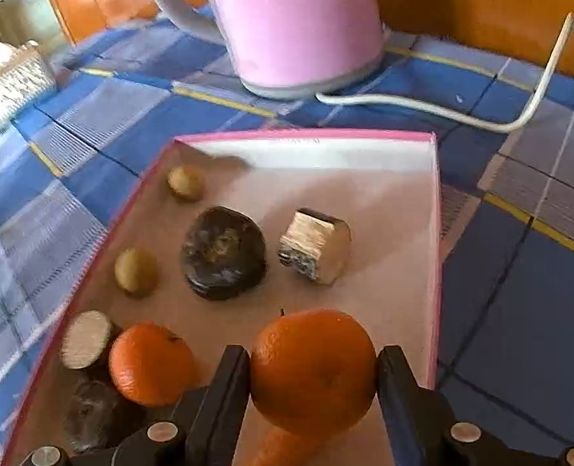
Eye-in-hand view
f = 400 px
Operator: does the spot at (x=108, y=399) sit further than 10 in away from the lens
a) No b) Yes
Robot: a) No
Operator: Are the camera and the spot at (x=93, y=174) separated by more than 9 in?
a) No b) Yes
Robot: b) Yes
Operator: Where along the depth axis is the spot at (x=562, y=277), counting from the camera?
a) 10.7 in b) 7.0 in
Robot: b) 7.0 in
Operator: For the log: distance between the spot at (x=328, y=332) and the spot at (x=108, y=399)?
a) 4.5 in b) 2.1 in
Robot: a) 4.5 in
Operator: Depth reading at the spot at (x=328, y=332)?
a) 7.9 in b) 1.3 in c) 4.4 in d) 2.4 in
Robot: c) 4.4 in
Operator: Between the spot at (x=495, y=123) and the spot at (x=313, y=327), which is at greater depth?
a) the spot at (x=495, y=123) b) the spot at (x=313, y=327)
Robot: a) the spot at (x=495, y=123)
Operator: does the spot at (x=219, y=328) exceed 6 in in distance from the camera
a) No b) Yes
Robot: b) Yes
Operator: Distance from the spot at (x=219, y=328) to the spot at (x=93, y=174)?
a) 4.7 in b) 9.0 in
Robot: b) 9.0 in
